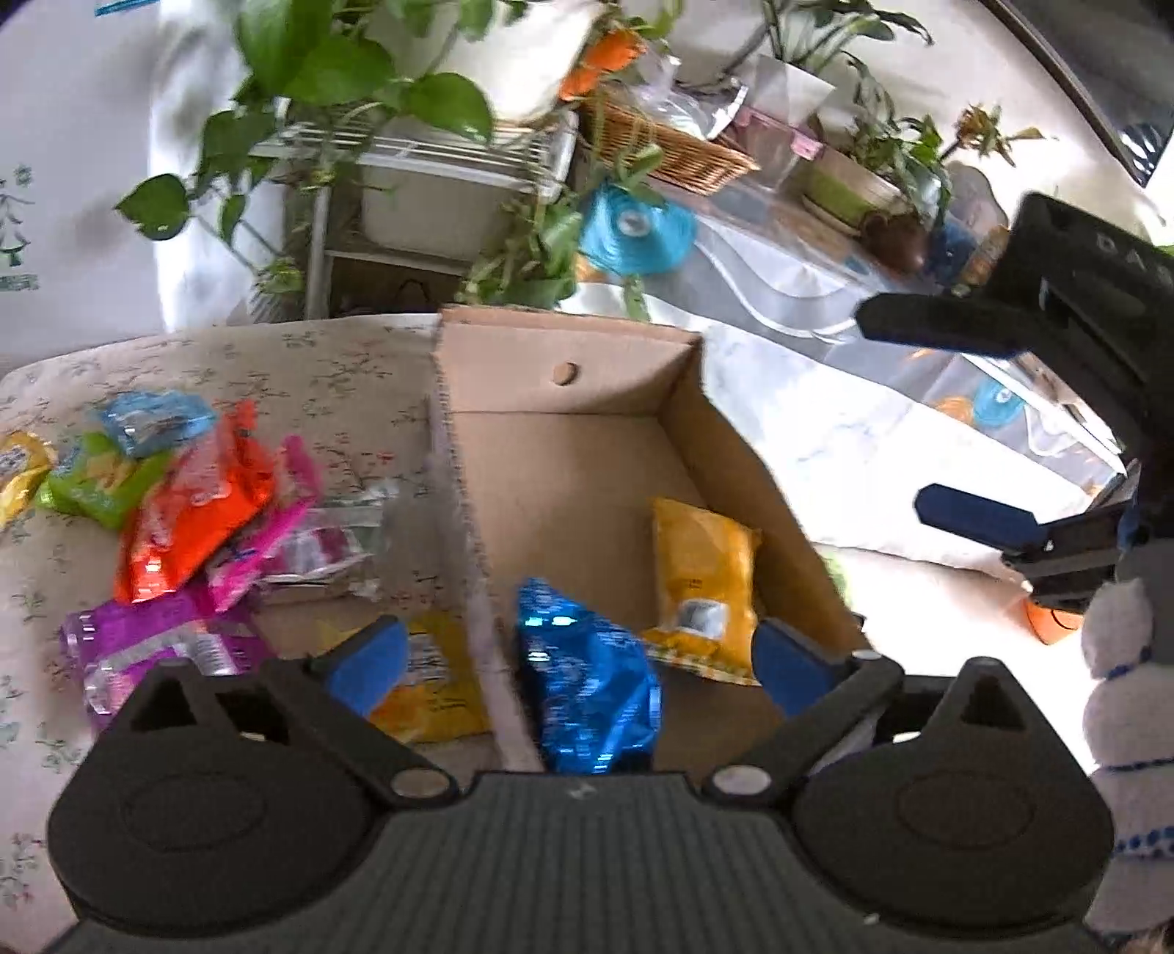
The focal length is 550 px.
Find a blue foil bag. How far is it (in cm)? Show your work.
Position in the image: (588, 676)
Edge pixels: (520, 678), (656, 671)
Apparent size = √((656 − 520)² + (678 − 671)²) = 136 px
True size ≈ 5.1 cm
Distance = focal length × true size ÷ apparent size = 550 × 5.1 ÷ 136 = 20.6 cm
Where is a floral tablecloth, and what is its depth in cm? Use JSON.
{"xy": [221, 360], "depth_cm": 34.3}
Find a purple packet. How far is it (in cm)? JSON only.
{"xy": [147, 646], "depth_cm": 17.3}
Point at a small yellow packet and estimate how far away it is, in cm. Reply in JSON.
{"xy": [434, 690], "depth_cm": 22.6}
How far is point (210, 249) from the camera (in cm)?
36.3
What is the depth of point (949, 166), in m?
0.62
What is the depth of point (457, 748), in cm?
22.8
